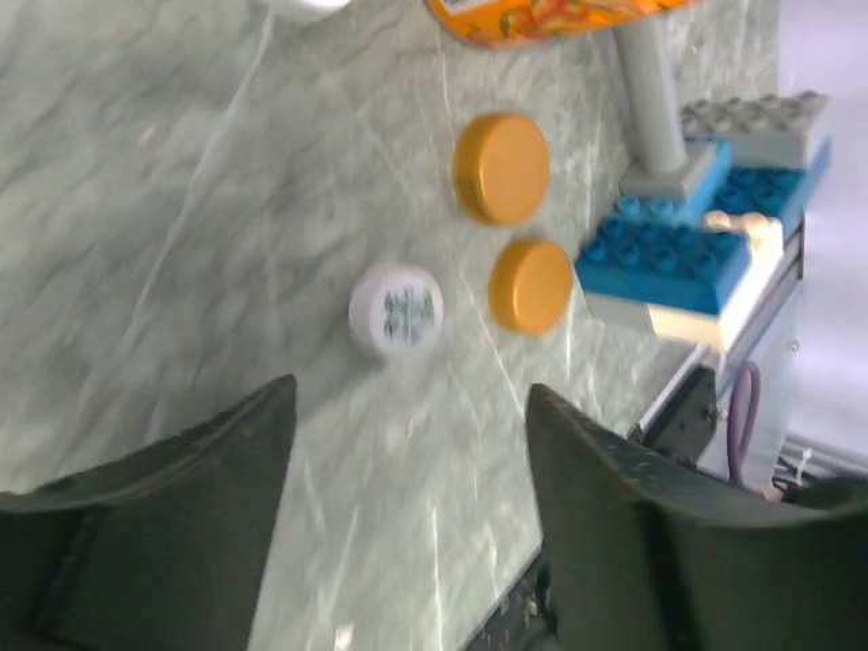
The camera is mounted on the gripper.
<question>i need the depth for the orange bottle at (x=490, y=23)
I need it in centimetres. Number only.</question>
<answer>15.6</answer>
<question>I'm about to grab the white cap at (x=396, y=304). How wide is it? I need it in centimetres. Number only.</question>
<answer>3.2</answer>
